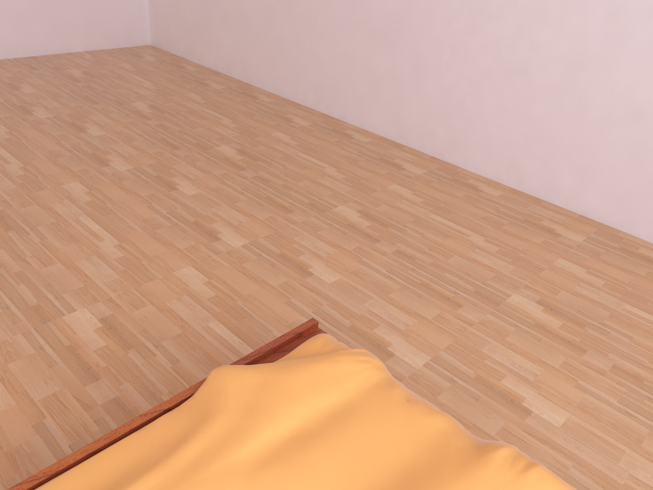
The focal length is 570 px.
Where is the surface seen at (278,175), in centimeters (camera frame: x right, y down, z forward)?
(-22, -32, 261)

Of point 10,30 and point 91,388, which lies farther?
point 10,30

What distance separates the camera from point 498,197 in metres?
2.62

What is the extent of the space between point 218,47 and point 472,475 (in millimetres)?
3682

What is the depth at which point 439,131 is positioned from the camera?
9.59 ft

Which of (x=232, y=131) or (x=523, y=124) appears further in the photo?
(x=232, y=131)

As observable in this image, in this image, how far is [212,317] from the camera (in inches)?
66.5

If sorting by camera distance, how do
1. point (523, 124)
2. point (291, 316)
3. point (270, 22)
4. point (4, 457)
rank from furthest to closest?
point (270, 22) → point (523, 124) → point (291, 316) → point (4, 457)

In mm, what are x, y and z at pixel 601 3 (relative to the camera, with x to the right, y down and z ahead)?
(1080, -947, 2219)

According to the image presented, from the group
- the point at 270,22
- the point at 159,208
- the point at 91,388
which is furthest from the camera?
the point at 270,22

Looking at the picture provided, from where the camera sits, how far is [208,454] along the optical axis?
2.89 ft

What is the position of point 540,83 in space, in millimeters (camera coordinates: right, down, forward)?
(939, -710, 2483)

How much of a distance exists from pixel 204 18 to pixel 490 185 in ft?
7.99

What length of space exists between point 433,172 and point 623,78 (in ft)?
2.98

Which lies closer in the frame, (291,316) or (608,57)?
(291,316)

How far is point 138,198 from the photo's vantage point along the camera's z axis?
7.53ft

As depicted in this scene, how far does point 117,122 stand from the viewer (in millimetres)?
3006

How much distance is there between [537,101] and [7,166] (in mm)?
2331

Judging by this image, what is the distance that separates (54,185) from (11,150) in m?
0.45

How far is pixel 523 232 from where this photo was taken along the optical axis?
2343 mm

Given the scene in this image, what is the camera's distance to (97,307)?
1.68 metres

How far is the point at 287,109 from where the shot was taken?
11.3 ft

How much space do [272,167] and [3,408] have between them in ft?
5.34
